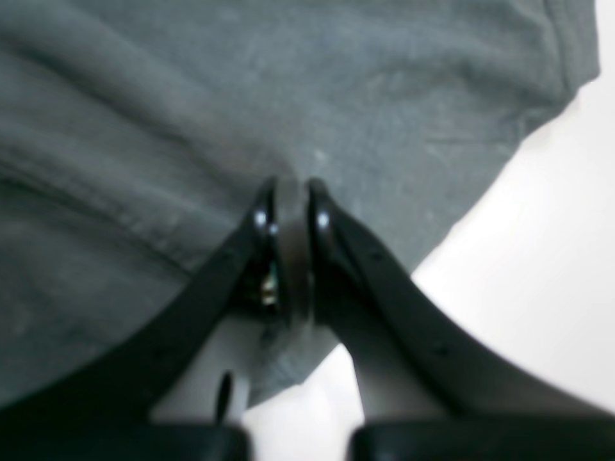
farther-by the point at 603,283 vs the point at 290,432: 46 mm
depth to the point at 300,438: 127 mm
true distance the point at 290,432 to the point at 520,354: 109 mm
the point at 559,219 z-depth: 157 mm
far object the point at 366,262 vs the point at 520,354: The point at 520,354
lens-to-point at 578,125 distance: 153 mm
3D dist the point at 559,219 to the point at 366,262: 127 mm
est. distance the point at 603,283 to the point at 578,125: 79 mm
